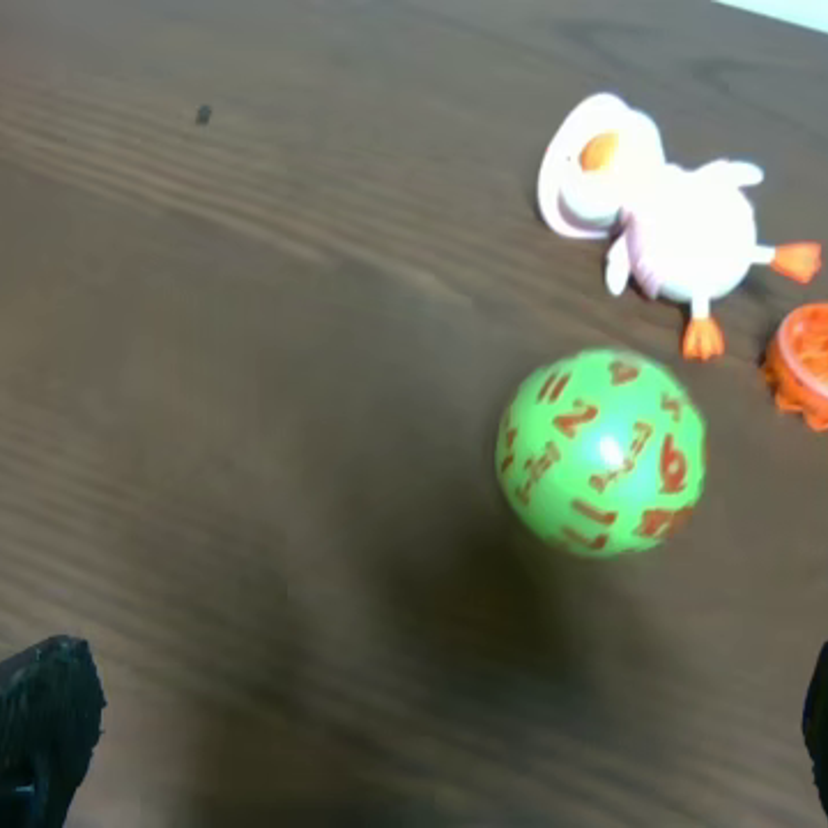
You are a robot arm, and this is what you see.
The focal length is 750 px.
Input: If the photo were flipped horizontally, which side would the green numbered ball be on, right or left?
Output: Left
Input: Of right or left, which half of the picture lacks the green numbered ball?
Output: Left
